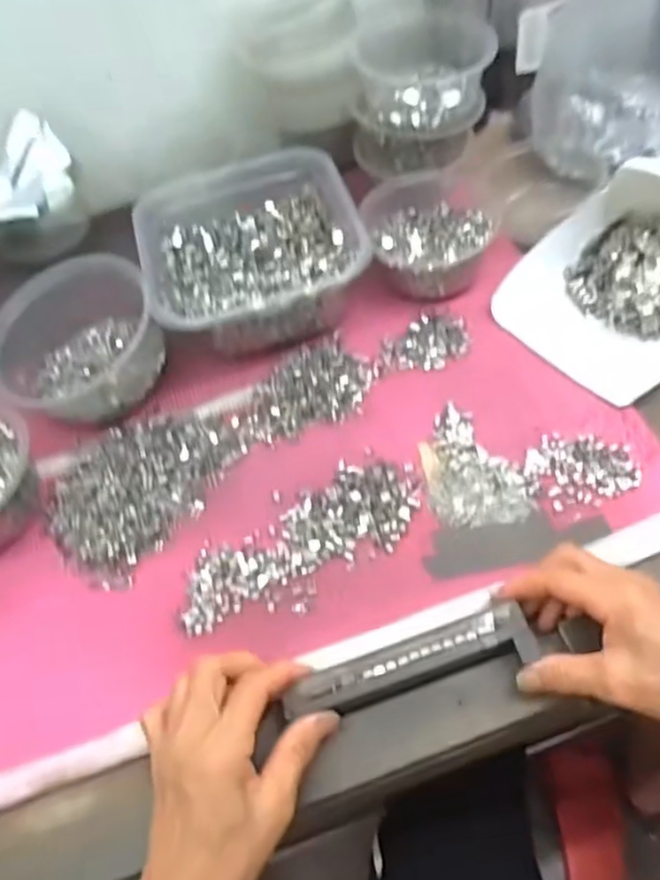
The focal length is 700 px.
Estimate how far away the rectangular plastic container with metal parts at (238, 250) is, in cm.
57.8
